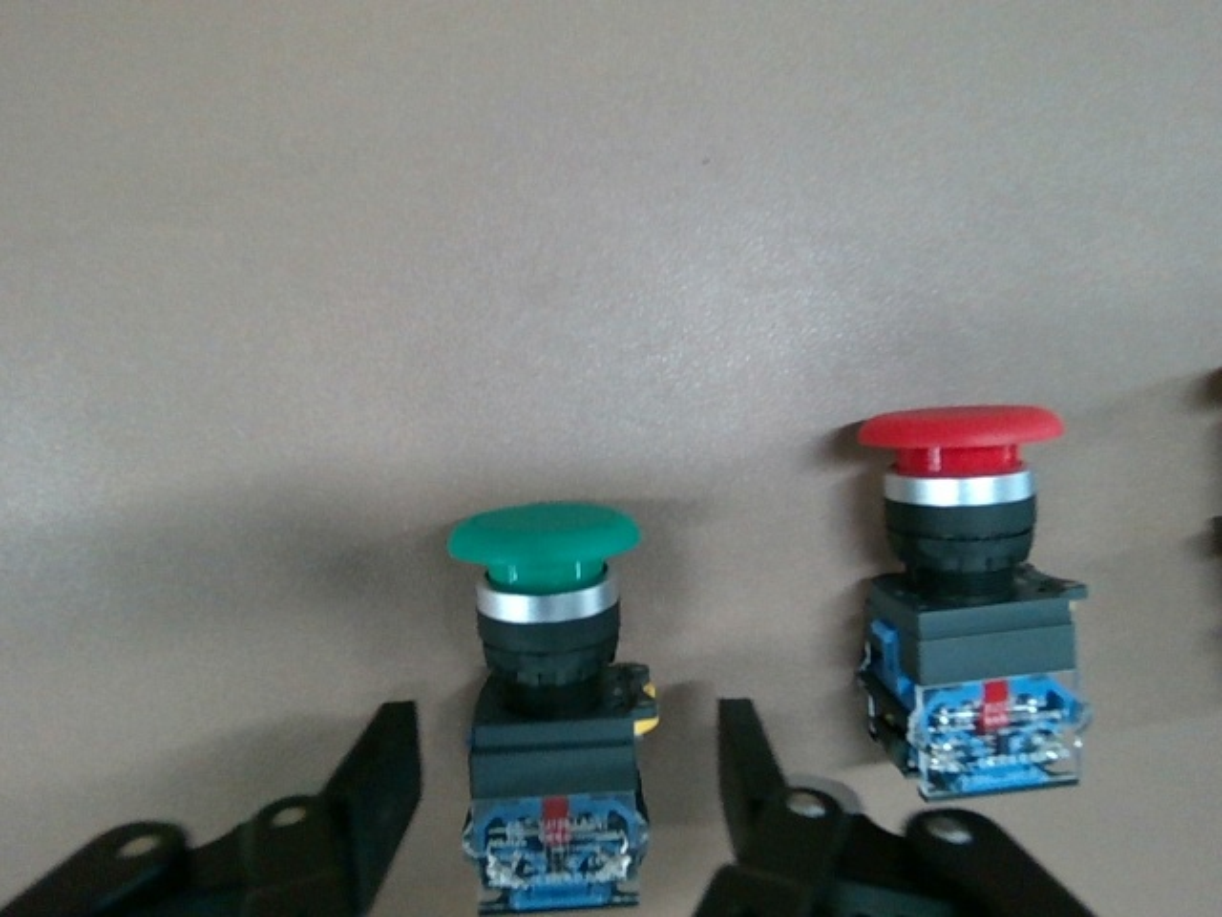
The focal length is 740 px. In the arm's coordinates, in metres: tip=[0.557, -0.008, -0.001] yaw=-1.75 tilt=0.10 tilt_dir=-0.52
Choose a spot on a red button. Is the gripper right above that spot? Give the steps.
Red button: at (965, 602)
Going straight down, the gripper lands at: (566, 730)
Error right in the picture ≈ 0.080 m
Error up in the picture ≈ 0.031 m
Picture right, in the arm's axes = (cos(yaw), sin(yaw)) = (cos(-1.75), sin(-1.75)) = (-0.178, -0.984)
Picture up, in the arm's axes = (-sin(yaw), cos(yaw)) = (0.984, -0.178)
Move = error right × picture right + error up × picture up = 0.080 × (-0.178, -0.984) + 0.031 × (0.984, -0.178) = (0.016, -0.084) m
Goal = tip + move = (0.557, -0.008) + (0.016, -0.084) = (0.573, -0.092) m
Distance to move = √(0.016² + (-0.084)²) = 0.086 m
Lined up (within 0.02 m)? 0.086 ≥ 0.02, so no
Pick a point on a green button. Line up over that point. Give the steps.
Green button: at (548, 652)
Going straight down, the gripper lands at: (566, 730)
Error right in the picture ≈ -0.002 m
Error up in the picture ≈ 0.023 m
Picture right, in the arm's axes = (cos(yaw), sin(yaw)) = (cos(-1.75), sin(-1.75)) = (-0.178, -0.984)
Picture up, in the arm's axes = (-sin(yaw), cos(yaw)) = (0.984, -0.178)
Move = error right × picture right + error up × picture up = -0.002 × (-0.178, -0.984) + 0.023 × (0.984, -0.178) = (0.023, -0.002) m
Goal = tip + move = (0.557, -0.008) + (0.023, -0.002) = (0.580, -0.010) m
Distance to move = √(0.023² + (-0.002)²) = 0.023 m
Lined up already (within 0.02 m)? 0.023 ≥ 0.02, so no
